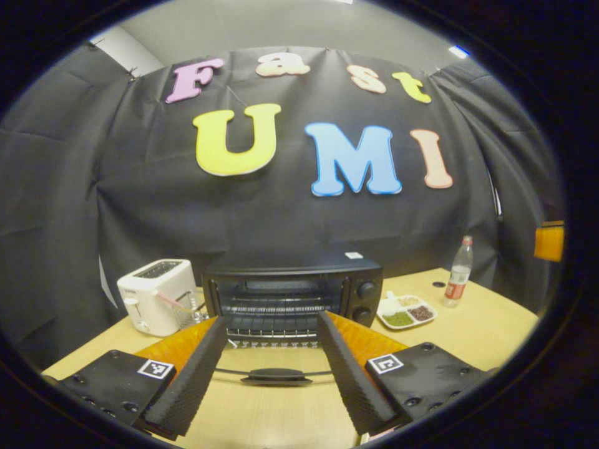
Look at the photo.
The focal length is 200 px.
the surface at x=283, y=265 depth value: 389 mm.
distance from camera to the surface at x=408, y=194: 724 mm.
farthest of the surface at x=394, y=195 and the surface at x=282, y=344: The surface at x=394, y=195.
